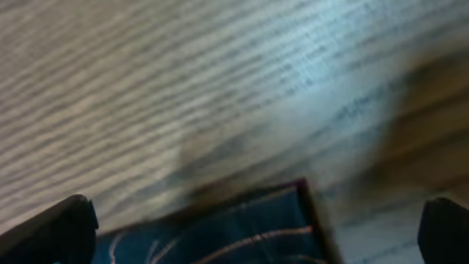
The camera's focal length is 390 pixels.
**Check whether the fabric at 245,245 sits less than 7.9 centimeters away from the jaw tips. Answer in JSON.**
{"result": true}

